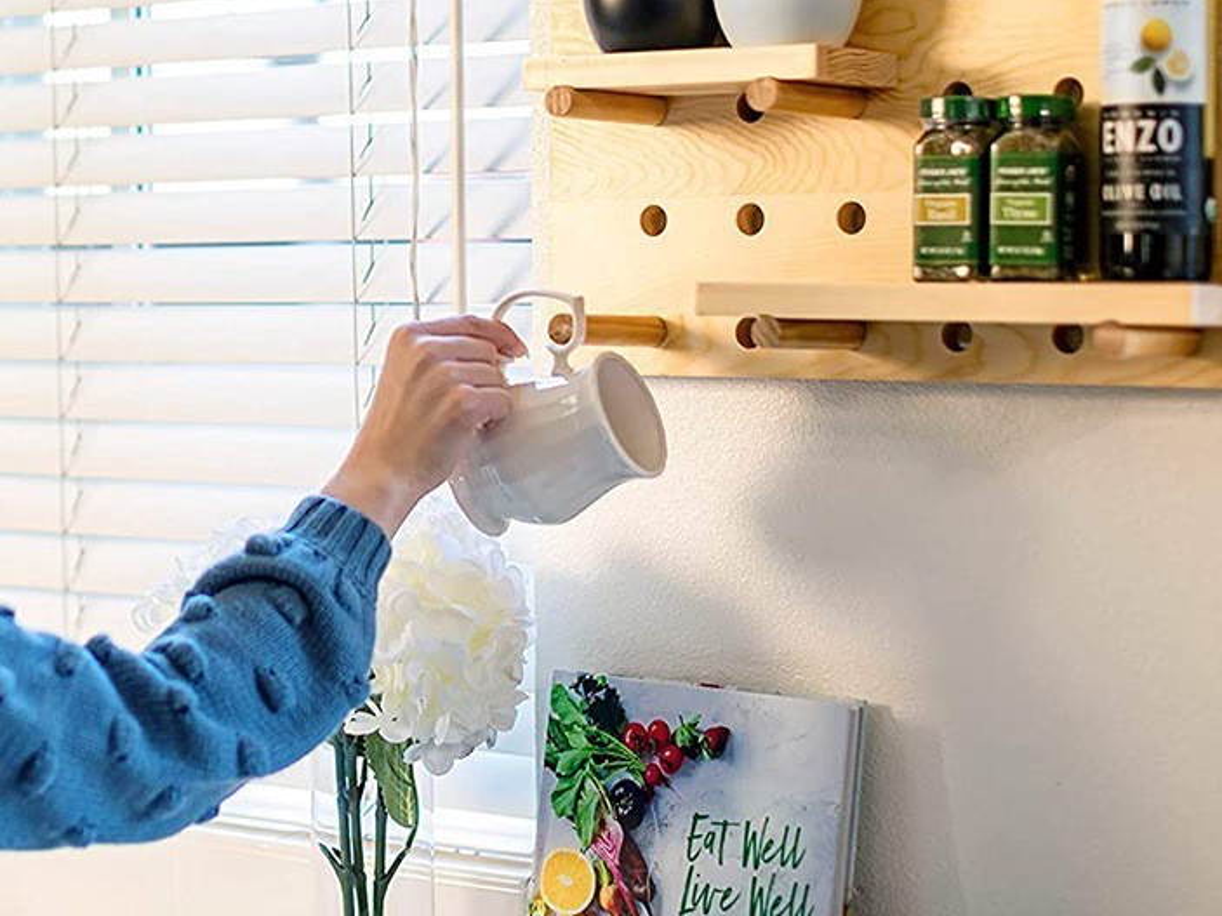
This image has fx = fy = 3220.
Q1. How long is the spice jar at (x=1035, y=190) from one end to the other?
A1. 0.10 m

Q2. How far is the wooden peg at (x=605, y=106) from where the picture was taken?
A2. 1.87 m

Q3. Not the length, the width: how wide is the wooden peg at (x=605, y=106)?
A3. 0.02 m

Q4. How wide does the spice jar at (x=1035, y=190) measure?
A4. 0.05 m

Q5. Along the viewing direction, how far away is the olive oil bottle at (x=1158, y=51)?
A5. 1.70 m

